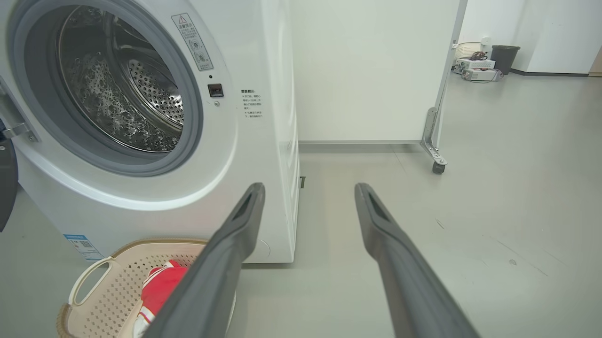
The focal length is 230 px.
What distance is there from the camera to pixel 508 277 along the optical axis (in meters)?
0.53

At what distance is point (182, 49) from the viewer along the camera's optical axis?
1.066ft

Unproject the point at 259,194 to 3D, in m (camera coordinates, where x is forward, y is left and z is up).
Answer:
(0.095, 0.016, -0.011)

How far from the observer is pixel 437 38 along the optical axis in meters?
0.78

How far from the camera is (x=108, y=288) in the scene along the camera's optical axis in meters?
0.45

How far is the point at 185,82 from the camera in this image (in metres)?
0.35

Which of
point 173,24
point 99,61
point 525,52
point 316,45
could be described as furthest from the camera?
point 525,52

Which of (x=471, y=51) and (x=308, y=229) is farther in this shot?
(x=471, y=51)

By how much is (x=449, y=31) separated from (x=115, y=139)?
102.7cm

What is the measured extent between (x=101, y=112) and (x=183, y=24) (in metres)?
0.45

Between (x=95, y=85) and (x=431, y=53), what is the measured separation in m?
1.03

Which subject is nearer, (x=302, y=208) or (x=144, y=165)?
(x=144, y=165)

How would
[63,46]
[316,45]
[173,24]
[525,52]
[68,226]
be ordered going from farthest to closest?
1. [525,52]
2. [316,45]
3. [68,226]
4. [63,46]
5. [173,24]

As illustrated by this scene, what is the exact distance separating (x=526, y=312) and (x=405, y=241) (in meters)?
0.67

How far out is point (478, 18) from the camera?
220.0cm

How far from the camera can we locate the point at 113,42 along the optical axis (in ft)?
2.02

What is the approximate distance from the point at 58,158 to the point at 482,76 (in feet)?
9.84

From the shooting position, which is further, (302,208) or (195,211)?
(302,208)

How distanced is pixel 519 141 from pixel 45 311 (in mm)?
1853

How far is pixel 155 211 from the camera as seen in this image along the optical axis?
1.554 ft

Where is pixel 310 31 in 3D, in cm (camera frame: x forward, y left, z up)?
(80.1, -4.1, 47.0)

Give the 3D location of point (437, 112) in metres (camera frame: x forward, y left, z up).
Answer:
(0.924, -0.562, 0.216)

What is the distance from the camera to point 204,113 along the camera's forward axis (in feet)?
1.23
